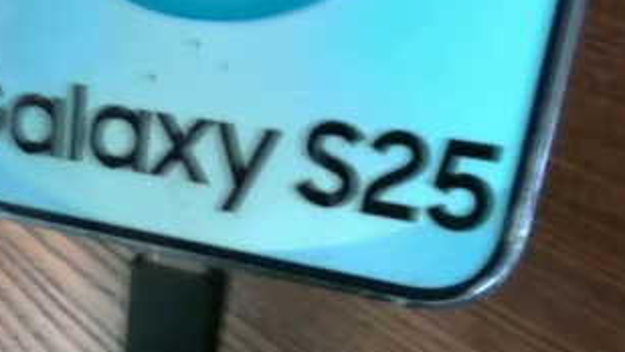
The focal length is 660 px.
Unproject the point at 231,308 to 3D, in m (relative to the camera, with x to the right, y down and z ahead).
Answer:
(-0.023, 0.038, 0.183)

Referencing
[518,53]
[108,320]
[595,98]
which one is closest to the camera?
[518,53]

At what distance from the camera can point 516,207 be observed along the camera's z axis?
0.221ft

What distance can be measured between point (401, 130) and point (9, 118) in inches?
1.76

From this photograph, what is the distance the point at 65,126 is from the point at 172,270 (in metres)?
0.021

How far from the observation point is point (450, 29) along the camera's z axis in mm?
66

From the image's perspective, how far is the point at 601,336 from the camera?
0.492 ft

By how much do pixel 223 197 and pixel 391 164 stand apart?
18 millimetres

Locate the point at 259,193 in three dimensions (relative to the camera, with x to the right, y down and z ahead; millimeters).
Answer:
(-6, 2, 70)

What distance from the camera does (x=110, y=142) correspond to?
0.072 metres

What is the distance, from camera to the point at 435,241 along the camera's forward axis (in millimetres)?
69

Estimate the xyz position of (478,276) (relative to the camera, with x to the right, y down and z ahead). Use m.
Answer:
(0.016, 0.010, 0.069)

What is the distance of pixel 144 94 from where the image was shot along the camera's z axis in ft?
0.233

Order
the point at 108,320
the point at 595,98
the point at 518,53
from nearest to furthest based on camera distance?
the point at 518,53 < the point at 595,98 < the point at 108,320

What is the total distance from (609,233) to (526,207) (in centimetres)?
9.3

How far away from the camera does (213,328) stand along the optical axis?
80mm

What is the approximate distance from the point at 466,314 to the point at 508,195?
0.325 ft

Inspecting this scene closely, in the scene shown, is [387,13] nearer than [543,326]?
Yes

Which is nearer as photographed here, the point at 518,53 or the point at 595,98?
the point at 518,53

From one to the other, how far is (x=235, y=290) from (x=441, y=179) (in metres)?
0.124

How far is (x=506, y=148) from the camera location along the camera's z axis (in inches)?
2.63

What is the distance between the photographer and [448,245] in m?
0.068

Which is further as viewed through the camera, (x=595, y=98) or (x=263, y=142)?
(x=595, y=98)
